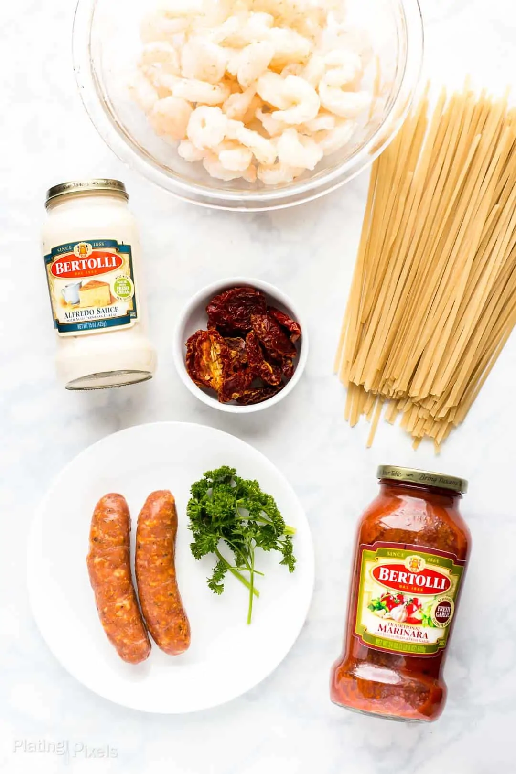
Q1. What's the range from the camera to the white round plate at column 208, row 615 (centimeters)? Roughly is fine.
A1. 67 cm

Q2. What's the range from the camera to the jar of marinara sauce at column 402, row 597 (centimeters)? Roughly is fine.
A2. 61 cm

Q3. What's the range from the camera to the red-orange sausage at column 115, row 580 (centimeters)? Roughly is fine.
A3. 64 cm

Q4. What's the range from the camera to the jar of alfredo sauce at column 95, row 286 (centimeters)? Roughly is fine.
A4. 60 cm

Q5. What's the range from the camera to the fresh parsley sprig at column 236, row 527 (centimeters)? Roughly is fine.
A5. 65 cm

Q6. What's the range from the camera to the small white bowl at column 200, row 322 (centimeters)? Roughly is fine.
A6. 68 cm

